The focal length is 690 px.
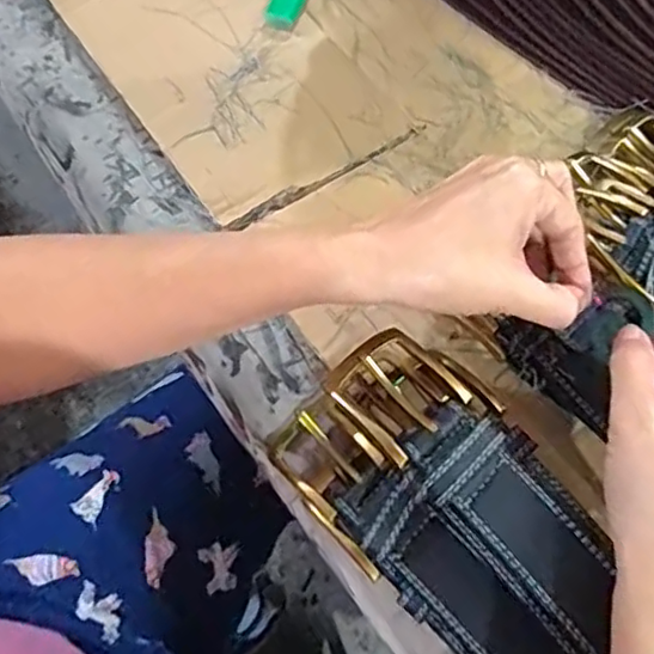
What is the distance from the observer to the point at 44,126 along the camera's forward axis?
1.499 feet

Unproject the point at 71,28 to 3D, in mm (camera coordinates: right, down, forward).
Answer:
(-186, -218, 483)

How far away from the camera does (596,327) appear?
33.7 centimetres

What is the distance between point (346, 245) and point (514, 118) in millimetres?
229

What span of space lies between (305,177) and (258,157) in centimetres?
3.4

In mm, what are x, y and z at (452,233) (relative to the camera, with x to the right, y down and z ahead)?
(53, -40, 286)

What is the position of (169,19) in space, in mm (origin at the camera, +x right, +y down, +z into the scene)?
(-116, -226, 482)

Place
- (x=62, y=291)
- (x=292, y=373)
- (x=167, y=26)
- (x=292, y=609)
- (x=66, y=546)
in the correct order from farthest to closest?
(x=292, y=609) > (x=167, y=26) > (x=66, y=546) > (x=292, y=373) > (x=62, y=291)

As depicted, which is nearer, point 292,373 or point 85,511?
point 292,373

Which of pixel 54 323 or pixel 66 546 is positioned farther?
pixel 66 546

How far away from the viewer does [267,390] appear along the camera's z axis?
0.374 m

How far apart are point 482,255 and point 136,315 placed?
15.1 cm

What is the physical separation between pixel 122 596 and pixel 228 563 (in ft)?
0.223

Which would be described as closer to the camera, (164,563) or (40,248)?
(40,248)

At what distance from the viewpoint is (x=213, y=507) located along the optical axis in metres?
0.460

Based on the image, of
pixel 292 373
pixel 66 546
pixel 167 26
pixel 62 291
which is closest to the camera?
pixel 62 291

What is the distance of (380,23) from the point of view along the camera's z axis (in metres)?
0.484

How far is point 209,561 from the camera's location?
45.3 centimetres

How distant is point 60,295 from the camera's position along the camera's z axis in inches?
11.72

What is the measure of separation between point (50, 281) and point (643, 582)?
25.6 cm

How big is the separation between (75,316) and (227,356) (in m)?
0.105

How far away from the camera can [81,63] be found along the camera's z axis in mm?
474

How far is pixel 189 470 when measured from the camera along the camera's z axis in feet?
1.505
